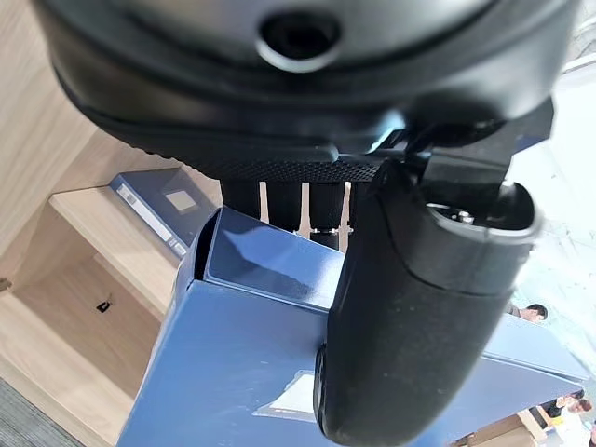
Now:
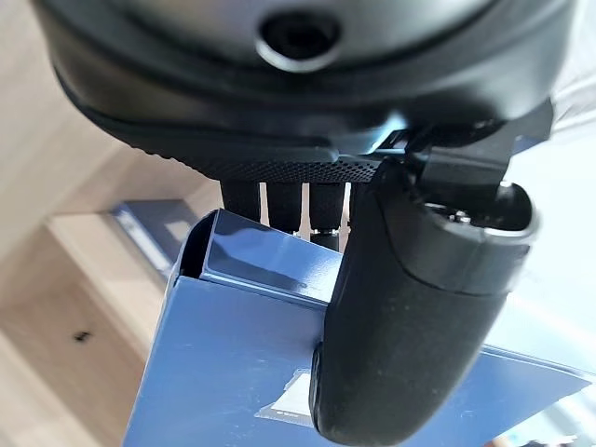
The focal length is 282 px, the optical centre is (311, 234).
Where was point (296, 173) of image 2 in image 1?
on the gripper
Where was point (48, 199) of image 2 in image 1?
[47, 178]
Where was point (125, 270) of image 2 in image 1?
[132, 242]
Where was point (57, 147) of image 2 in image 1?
[45, 125]
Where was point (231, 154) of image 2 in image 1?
on the gripper
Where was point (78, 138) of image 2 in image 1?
[65, 113]
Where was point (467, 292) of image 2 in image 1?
on the gripper
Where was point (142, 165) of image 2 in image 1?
hidden
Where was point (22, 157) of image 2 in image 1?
[14, 138]
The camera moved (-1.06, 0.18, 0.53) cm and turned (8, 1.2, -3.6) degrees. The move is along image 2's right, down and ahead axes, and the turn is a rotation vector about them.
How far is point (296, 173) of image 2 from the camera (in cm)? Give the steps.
Match in image 1: it moves with the camera, so can't triangulate
Depth ≈ 10.5 cm
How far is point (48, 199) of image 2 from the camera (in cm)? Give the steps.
Match in image 1: (47, 178)
Lens distortion: small
Without the rotation = (47, 178) rotated by (-8, -1.2, 3.6) degrees = (45, 201)
Parallax in x = 45 - 48 = -3 px, too small to triangulate
Depth ≈ 38.6 cm
